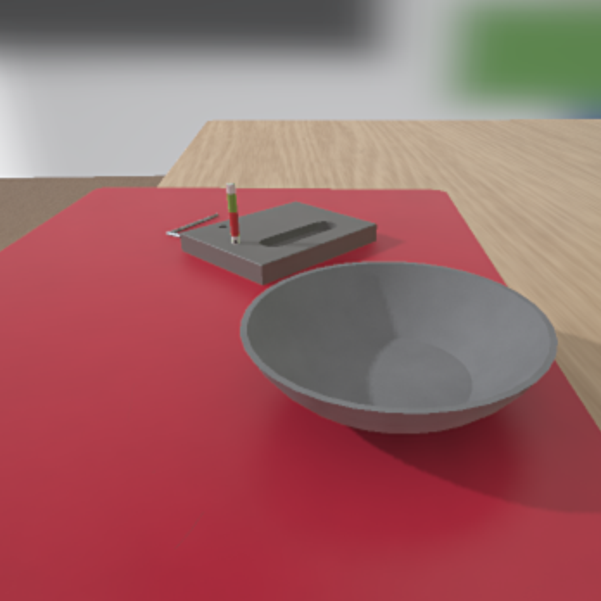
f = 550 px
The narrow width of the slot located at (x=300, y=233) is 0.8 inches.
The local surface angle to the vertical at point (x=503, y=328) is 39°.
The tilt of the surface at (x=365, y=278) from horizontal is 59°.
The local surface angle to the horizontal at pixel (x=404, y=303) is 46°.
